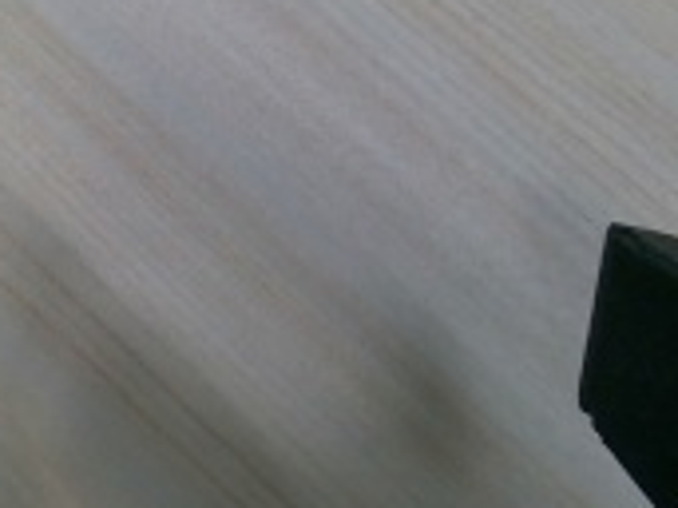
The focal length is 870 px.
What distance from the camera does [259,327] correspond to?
0.415 feet

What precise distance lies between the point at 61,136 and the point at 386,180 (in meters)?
0.050

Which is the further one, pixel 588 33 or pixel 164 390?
pixel 588 33

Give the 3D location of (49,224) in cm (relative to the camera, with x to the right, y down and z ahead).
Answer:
(-4.3, -0.4, 12.2)

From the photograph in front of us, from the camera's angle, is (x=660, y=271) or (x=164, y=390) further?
(x=164, y=390)

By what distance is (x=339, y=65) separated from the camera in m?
0.135

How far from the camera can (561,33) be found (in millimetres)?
142

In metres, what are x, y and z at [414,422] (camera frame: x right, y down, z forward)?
(0.010, 0.024, 0.130)

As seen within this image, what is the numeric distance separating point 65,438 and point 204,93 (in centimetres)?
5.5

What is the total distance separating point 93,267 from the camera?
0.403 ft

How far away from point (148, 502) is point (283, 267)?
38 mm

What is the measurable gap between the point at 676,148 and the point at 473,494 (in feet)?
0.202

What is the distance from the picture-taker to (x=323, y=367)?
0.421 feet

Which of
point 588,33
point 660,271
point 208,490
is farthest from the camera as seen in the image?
point 588,33

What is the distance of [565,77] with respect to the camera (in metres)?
0.142

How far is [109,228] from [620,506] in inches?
3.30

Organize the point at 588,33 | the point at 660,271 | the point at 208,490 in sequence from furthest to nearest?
the point at 588,33 → the point at 208,490 → the point at 660,271

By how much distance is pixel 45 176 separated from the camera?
0.405ft

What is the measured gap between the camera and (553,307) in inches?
5.38

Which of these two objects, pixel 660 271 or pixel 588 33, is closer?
pixel 660 271

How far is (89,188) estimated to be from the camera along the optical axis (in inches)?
4.90

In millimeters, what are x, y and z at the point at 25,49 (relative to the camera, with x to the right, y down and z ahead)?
(-48, -32, 126)

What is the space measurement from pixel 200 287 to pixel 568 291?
5.5 centimetres
